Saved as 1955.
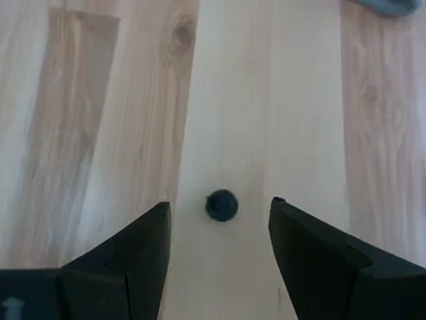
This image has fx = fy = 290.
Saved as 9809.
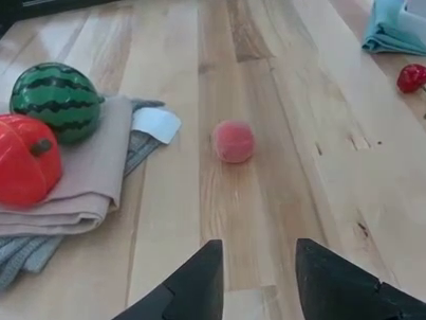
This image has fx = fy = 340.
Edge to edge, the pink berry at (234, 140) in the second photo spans 3.1 cm.
